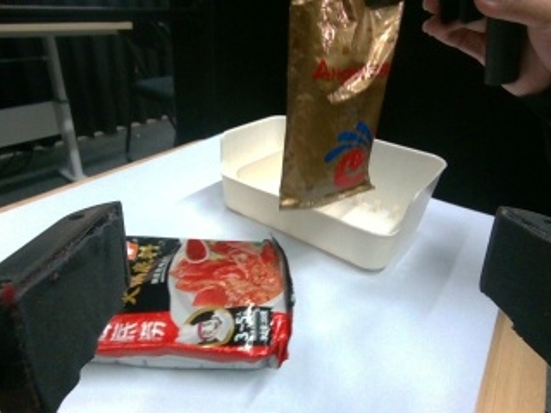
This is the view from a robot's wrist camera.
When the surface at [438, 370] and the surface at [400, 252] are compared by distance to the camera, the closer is the surface at [438, 370].
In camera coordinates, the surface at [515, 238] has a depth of 8.2 cm.
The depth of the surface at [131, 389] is 25.2 cm.
